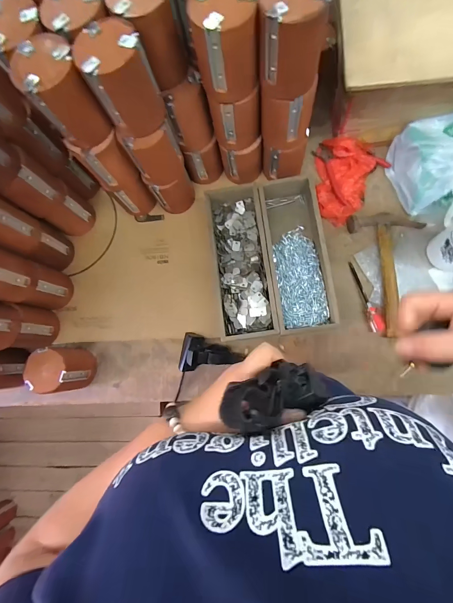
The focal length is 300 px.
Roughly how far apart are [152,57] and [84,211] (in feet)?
1.059

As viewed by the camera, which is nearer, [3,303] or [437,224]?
[3,303]

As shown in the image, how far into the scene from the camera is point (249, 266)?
0.558 m

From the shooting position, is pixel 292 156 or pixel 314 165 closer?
pixel 292 156

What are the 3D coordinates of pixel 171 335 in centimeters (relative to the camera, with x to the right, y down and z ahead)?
(-10.8, 6.7, 58.7)

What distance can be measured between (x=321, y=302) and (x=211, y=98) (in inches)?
14.48

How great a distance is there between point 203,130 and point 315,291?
13.23 inches

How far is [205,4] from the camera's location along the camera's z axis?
0.329 metres

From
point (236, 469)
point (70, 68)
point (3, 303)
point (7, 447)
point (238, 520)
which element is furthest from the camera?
point (7, 447)

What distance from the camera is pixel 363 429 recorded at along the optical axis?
198mm

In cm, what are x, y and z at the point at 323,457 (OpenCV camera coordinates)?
(6.1, 9.8, 18.6)

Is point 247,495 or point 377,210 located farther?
point 377,210

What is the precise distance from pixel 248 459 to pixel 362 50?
1.729ft

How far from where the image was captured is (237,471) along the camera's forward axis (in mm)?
188

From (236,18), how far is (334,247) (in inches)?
15.25

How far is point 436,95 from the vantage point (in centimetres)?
48.1

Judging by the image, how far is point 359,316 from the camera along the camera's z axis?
1.841 feet

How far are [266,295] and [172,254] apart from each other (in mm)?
215

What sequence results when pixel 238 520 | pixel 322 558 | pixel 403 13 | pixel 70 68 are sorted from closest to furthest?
pixel 322 558
pixel 238 520
pixel 70 68
pixel 403 13

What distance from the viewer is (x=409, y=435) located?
0.629 ft

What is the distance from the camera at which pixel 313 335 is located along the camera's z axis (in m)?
0.557

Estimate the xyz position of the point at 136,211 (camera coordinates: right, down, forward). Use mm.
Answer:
(-189, -189, 621)

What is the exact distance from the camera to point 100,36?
34.0cm
